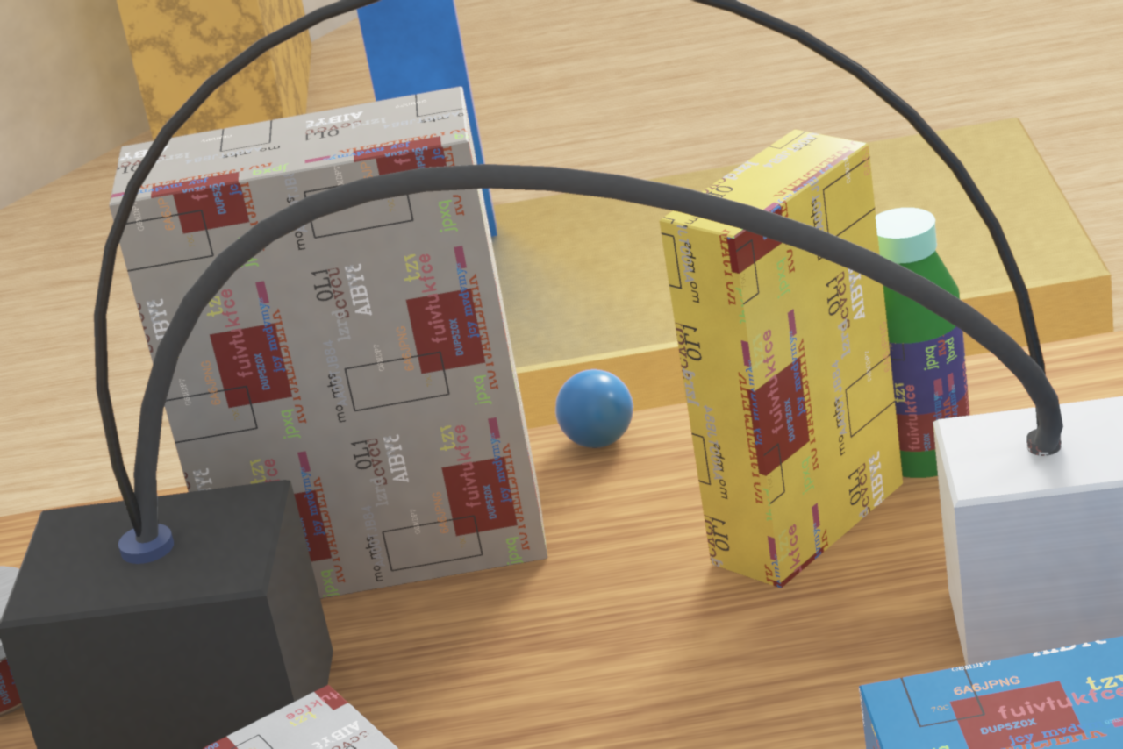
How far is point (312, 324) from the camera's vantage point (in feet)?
3.432

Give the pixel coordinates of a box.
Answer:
[784, 361]

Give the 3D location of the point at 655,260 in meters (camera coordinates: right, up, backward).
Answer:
(0.100, 0.122, -2.519)

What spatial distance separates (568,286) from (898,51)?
131.0 centimetres

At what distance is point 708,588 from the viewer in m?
1.074

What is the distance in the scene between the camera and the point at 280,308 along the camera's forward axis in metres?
1.041

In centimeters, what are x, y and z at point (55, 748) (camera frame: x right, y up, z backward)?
(-21.2, -15.7, -99.4)

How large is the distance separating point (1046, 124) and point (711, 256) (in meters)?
2.430

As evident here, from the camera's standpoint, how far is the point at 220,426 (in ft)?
3.501

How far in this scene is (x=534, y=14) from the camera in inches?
158.15

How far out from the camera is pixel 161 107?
3.469 metres

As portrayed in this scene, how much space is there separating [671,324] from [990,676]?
1552 mm

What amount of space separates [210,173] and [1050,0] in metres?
2.889

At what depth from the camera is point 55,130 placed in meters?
3.693

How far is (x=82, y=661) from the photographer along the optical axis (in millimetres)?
971

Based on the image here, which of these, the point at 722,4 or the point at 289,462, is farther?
the point at 289,462

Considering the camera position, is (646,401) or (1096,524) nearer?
(1096,524)

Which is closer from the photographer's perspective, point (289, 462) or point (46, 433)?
point (289, 462)
